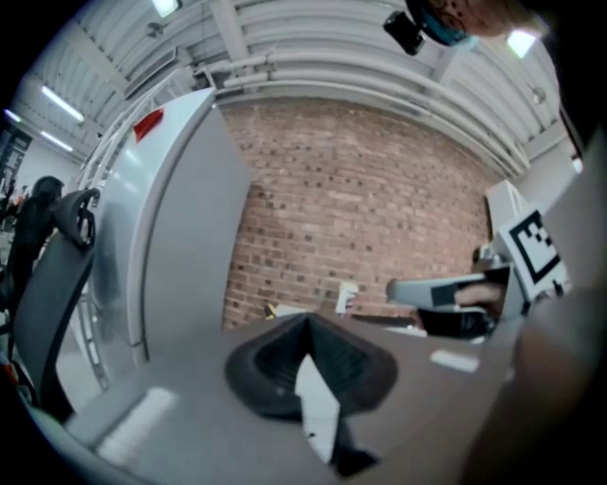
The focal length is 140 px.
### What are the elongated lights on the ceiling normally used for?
They are normally used to illuminate the room.

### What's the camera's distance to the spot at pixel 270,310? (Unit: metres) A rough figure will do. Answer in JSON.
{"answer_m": 0.34}

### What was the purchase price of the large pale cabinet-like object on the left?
The purchase price of that object cannot be determined from the photo.

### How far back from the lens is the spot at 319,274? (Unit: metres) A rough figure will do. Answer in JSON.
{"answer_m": 0.77}

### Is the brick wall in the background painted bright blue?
No, the brick wall is a reddish-brown colour rather than bright blue.

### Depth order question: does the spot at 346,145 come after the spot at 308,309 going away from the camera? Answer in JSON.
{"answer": true}

